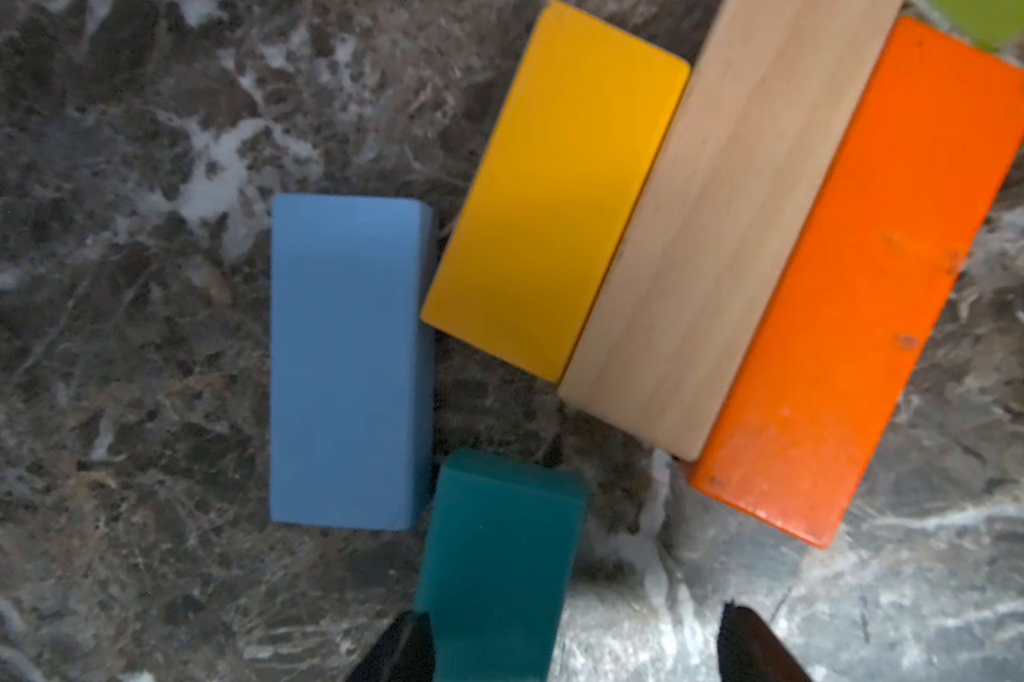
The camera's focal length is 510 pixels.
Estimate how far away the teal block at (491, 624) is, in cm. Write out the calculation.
Real span ≈ 2.8 cm
Endpoints: (415, 608), (556, 639)
Span in pixels = √((556 - 415)² + (639 - 608)²) = 144 px
Depth = focal length × real span / span in pixels = 510 × 2.8 / 144 = 9.9 cm
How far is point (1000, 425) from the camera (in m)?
0.11
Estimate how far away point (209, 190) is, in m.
0.11
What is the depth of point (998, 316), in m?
0.11
